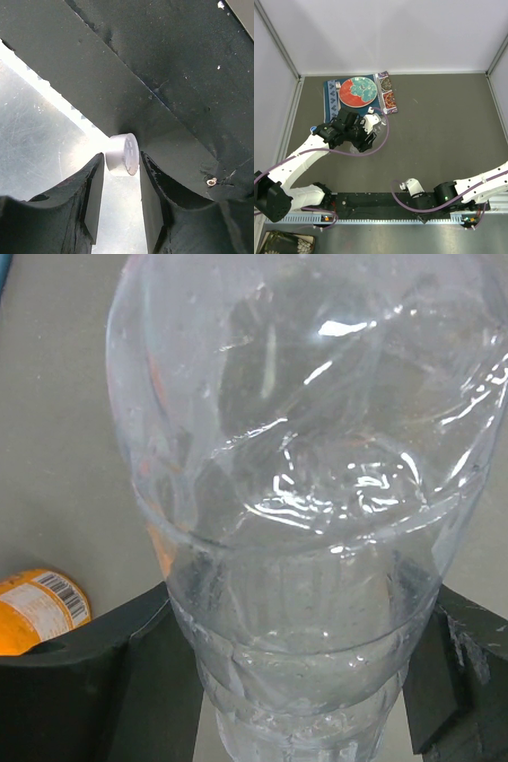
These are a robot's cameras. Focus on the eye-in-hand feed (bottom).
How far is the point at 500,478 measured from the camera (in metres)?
0.265

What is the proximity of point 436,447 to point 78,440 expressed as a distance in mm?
220

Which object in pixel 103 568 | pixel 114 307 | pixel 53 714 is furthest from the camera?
pixel 103 568

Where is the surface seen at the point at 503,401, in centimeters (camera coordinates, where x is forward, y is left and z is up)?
(25.7, -15.4, 6.6)

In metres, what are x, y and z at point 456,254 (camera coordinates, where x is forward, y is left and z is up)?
(0.247, -0.119, 0.150)

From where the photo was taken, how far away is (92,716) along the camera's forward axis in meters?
0.070

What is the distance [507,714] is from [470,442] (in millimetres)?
229

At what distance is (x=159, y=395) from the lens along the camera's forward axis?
247mm

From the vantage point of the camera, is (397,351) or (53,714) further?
(397,351)

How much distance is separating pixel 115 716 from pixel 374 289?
24.3 centimetres

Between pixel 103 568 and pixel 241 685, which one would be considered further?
pixel 103 568

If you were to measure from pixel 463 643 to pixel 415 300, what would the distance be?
22.1 centimetres

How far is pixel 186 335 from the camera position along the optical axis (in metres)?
0.242

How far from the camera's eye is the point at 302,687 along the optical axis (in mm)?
99

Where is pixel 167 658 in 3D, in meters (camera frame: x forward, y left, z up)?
(0.099, 0.019, -0.033)

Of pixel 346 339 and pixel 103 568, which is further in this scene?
pixel 103 568

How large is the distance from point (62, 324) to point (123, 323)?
4.3 cm

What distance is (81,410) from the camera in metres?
0.283

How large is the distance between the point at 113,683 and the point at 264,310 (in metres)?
0.213

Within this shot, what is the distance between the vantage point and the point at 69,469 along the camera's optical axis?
11.34 inches

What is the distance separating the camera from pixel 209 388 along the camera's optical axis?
0.239m

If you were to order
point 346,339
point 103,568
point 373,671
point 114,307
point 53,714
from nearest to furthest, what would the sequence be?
point 53,714, point 373,671, point 346,339, point 114,307, point 103,568

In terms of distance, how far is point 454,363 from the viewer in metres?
0.250
